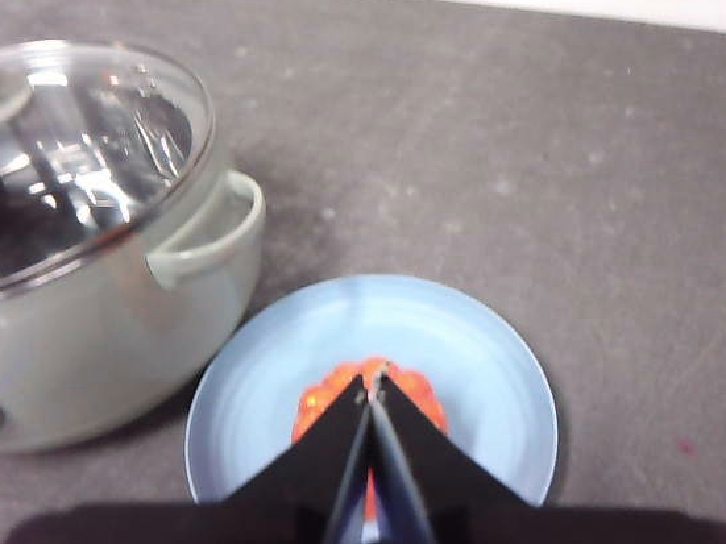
The steamer seen at (86, 331) lies at roughly 11.0 in from the camera.
From the lens, the plate seen at (493, 357) is about 14.2 in away.
In camera coordinates, point (257, 436) has a depth of 13.5 in.
From the viewpoint of this photo, point (605, 477) is 12.4 in away.
